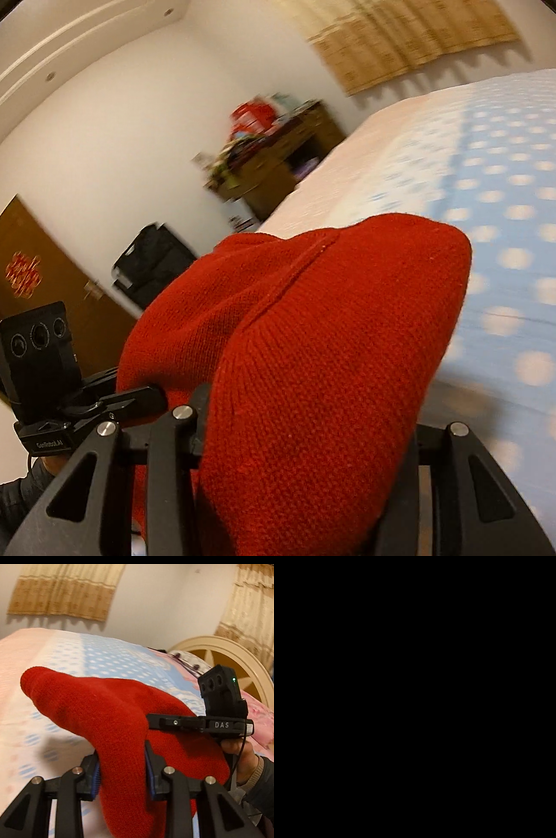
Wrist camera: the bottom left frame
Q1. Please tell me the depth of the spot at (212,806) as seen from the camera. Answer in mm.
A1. 50 millimetres

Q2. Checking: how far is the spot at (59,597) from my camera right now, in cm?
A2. 113.0 centimetres

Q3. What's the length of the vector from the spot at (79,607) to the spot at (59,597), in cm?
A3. 31.2 centimetres

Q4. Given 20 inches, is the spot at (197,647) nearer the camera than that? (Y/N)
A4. N

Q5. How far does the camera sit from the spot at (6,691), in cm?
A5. 23.2 centimetres

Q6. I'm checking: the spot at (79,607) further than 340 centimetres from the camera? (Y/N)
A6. N

